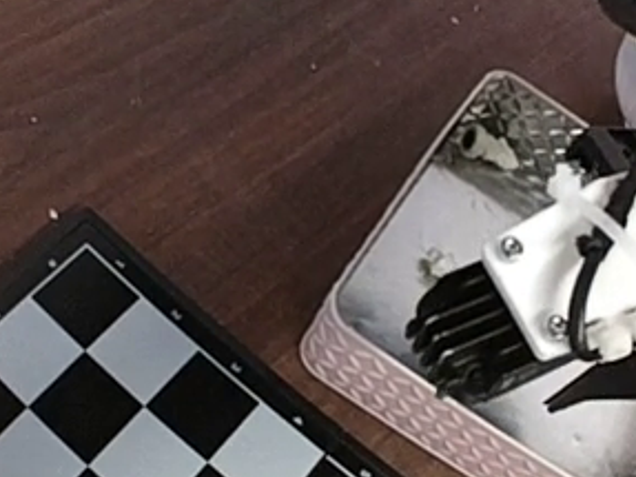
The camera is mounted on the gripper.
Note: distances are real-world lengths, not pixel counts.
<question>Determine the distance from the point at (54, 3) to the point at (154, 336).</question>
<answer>202 mm</answer>
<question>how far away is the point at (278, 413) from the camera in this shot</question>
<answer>281 mm</answer>
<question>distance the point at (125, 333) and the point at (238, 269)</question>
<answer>63 mm</answer>
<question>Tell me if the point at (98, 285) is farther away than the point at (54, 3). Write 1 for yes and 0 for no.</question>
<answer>0</answer>
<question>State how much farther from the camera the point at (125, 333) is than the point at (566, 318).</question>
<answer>96 mm</answer>
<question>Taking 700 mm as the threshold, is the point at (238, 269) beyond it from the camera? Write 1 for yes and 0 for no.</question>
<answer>0</answer>
